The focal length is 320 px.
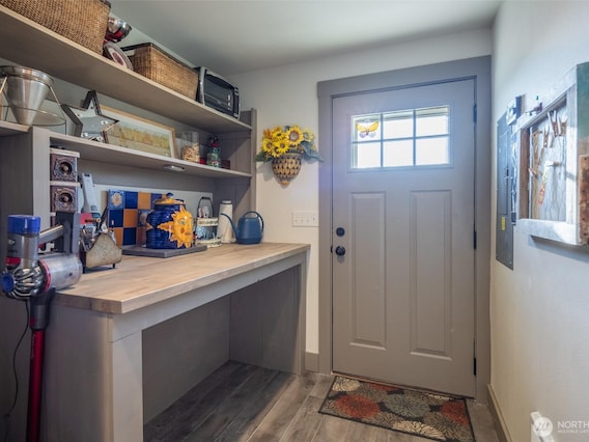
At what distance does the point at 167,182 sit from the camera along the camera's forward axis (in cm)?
206

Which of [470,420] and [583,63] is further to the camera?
[470,420]

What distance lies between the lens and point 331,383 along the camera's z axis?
2.15m

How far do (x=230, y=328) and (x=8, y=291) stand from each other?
1795 mm

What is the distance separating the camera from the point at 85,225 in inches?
51.1

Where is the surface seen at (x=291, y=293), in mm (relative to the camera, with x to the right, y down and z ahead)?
(-18, 519, 2301)

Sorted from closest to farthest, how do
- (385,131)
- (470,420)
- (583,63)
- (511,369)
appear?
(583,63) → (511,369) → (470,420) → (385,131)

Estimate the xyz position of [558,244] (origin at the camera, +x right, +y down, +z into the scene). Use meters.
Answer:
(0.81, 0.07, 0.97)

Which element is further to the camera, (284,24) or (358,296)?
(358,296)

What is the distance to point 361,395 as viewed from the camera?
1994mm

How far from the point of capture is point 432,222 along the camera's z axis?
2035mm

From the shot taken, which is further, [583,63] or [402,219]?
[402,219]

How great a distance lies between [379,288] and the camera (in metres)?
2.15

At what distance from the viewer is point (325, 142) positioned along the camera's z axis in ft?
7.40

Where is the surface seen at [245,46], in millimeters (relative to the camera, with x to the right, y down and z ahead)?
(-320, -1138, 2080)

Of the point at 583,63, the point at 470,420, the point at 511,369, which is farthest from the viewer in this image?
the point at 470,420

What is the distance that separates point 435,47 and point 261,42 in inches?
42.9

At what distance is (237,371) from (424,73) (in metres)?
2.40

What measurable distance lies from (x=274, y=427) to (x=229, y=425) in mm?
243

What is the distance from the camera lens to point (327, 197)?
2254 millimetres

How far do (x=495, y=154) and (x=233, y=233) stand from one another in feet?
5.66

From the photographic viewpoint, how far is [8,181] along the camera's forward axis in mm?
1109

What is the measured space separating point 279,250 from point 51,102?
1.32 metres
